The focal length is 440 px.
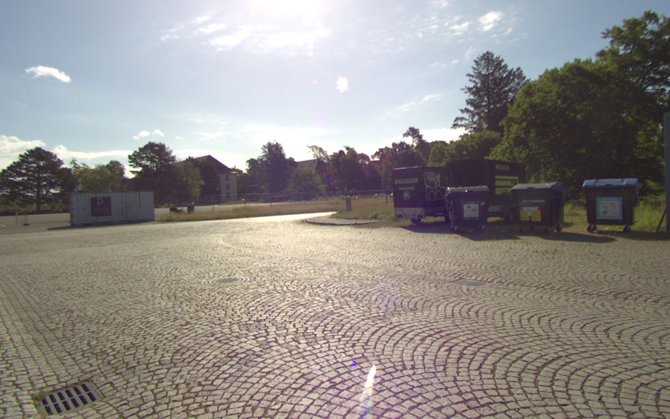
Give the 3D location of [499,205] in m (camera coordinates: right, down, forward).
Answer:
(6.05, -0.15, 16.32)

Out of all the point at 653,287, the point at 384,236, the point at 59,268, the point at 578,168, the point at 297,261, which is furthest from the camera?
the point at 578,168

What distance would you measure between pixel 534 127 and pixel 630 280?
2688 centimetres

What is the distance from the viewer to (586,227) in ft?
41.4

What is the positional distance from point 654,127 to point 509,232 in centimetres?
3050

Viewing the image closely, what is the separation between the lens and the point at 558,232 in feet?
39.5

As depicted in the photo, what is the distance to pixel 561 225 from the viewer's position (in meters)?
12.9

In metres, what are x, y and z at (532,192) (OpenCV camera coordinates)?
(5.74, -0.48, 12.90)

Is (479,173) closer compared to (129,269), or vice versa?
(129,269)

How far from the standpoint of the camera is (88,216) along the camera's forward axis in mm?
34981

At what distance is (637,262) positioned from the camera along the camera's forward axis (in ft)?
24.9

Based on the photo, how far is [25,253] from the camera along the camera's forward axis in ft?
46.1

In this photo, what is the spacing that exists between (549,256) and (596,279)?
186 centimetres

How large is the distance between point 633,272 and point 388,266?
161 inches

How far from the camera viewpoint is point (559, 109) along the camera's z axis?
31502mm

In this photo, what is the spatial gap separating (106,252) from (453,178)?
1199 centimetres

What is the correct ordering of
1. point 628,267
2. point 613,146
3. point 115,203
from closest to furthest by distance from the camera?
point 628,267 < point 613,146 < point 115,203

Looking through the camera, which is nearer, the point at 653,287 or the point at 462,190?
the point at 653,287

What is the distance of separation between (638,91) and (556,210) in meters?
24.9

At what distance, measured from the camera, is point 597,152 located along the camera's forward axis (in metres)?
29.2

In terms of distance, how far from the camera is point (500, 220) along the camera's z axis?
16782 mm

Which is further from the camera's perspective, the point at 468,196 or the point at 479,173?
the point at 479,173

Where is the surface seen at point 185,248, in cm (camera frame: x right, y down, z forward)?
(-447, 115, 1313)
